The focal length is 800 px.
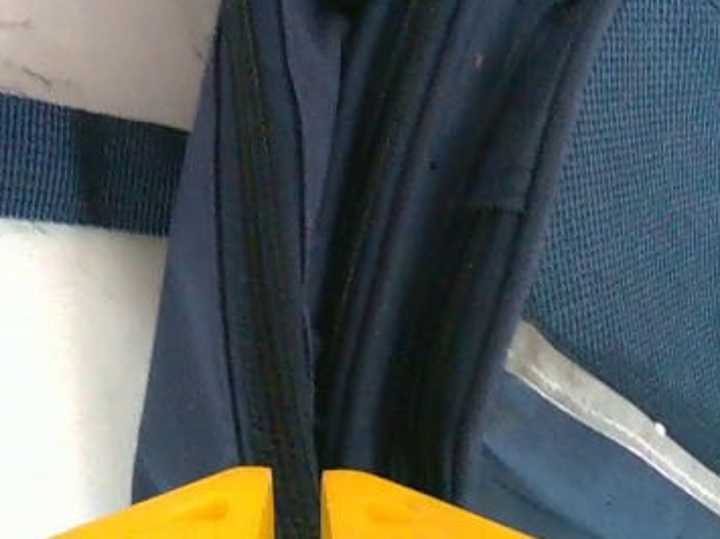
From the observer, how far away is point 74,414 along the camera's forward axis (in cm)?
16.4

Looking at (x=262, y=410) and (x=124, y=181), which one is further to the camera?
(x=124, y=181)

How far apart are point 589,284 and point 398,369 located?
4.6 cm

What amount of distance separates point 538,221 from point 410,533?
0.078 meters

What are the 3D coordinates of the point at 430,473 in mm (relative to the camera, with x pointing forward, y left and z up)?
(137, -12, -35)

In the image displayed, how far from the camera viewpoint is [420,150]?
14.1cm

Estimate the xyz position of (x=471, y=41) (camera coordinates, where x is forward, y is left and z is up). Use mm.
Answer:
(149, -20, 42)

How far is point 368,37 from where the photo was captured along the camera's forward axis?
144mm

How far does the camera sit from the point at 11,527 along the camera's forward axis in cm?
15.5

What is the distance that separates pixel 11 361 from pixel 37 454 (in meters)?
0.020

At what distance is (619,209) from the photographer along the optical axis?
0.167 meters

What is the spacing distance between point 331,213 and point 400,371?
0.031 m

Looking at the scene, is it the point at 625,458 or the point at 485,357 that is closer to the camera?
the point at 485,357

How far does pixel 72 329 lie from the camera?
16.4 centimetres

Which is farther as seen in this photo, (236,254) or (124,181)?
(124,181)

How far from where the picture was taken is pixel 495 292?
0.458 ft

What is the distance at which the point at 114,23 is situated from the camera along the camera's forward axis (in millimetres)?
171

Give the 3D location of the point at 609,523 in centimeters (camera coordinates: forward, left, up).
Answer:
(17.6, -5.3, -5.5)

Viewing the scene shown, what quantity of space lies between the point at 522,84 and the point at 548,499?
8.1 centimetres

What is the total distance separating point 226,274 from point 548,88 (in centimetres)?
7.2

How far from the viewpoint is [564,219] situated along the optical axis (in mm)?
153
